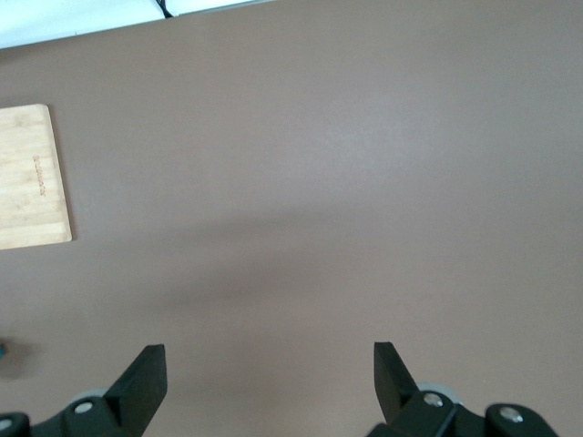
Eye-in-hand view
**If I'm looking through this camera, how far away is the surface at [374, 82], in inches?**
About 22.8 inches

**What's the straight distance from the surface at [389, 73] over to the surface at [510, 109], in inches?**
About 8.2 inches

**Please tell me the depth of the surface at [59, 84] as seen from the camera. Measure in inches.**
About 23.7 inches

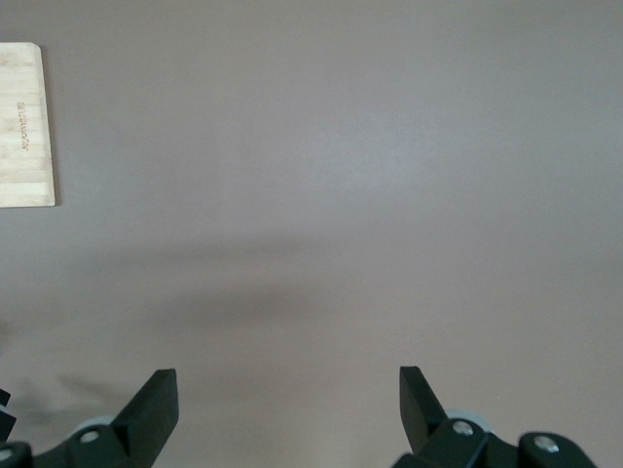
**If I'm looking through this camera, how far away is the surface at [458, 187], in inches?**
About 23.1 inches

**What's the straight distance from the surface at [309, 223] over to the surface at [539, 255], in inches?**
About 14.7 inches

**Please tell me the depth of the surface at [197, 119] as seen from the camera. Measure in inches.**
About 22.7 inches

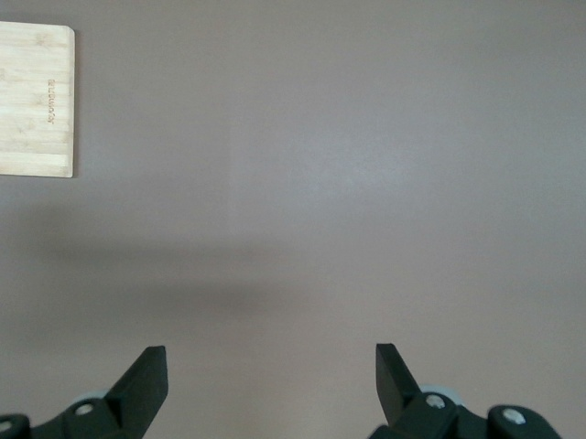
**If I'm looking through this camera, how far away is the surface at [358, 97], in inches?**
About 23.1 inches

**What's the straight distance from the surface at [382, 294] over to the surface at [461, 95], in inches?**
About 14.2 inches

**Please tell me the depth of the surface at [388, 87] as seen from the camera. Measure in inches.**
About 23.0 inches

